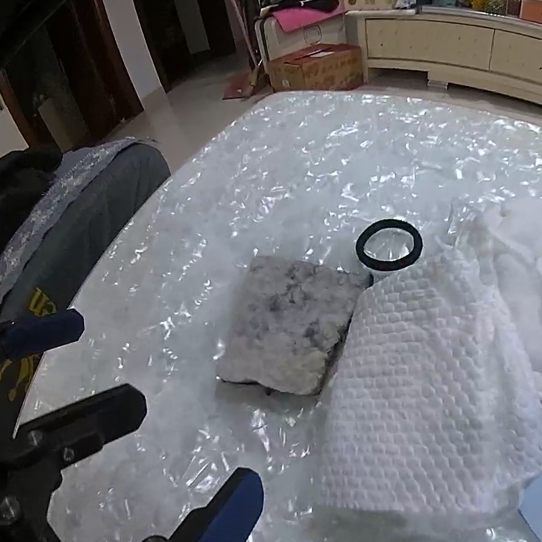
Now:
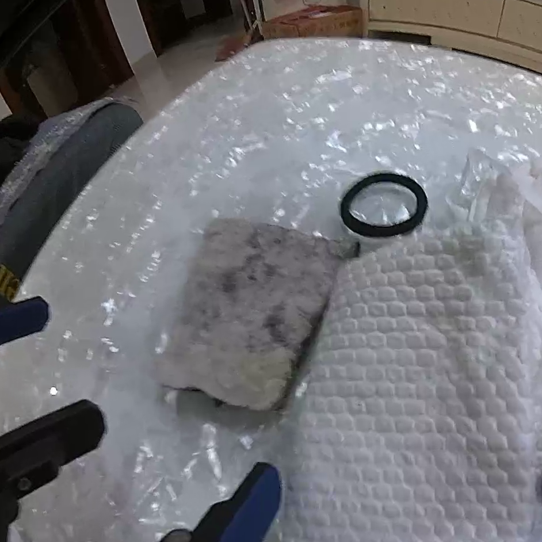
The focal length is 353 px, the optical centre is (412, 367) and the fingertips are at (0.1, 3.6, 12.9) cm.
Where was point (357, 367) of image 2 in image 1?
[369, 357]
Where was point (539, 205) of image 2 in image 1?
[505, 239]
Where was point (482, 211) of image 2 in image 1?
[463, 245]
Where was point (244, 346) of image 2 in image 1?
[290, 350]
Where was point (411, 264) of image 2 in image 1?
[403, 287]
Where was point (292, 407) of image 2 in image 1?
[325, 393]
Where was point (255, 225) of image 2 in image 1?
[291, 262]
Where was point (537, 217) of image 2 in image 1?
[503, 248]
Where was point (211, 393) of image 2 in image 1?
[264, 384]
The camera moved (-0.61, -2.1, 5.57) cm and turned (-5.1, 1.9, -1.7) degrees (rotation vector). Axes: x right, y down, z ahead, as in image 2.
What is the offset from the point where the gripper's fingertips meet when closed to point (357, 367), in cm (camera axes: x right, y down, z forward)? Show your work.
Same point in image 1: (369, 357)
Lens distortion: small
Without the rotation = (369, 357) rotated by (5.1, -1.9, 1.7) degrees = (358, 324)
Disparity in y = 324 - 367 = -43 px
Pixels from centre = 324 - 367 = -43 px
Depth = (focal length * move down - pixels from centre * move ahead) / disparity = (353 * (-2.1) - (-43) * 5.57) / (-43) = (-741.3 - (-239.51)) / (-43) = -501.79 / (-43) = 11.7 cm
Right of the camera = (x - centre x) * depth / focal length = (357 - 412) * 11.7 / 353 = -1.8 cm
Down from the camera = (y - centre y) * depth / focal length = (367 - 367) * 11.7 / 353 = 0.0 cm
From the fingertips = (right, down, depth) - fingertips = (-1.8, 0.0, 11.7) - (0.1, 3.6, 12.9) = (-1.9, -3.6, -1.2) cm
Is that point where the fingertips would close? no
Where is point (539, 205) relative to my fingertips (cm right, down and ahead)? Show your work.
Same point in image 1: (505, 239)
Lens distortion: too large to triangulate
Depth by eye: about 14.6 cm
Right of the camera: about 6.0 cm
Down from the camera: about -7.7 cm
From the fingertips = (right, down, depth) - fingertips = (6.0, -7.7, 14.6) - (0.1, 3.6, 12.9) = (5.9, -11.3, 1.7) cm
Is that point where the fingertips would close? no
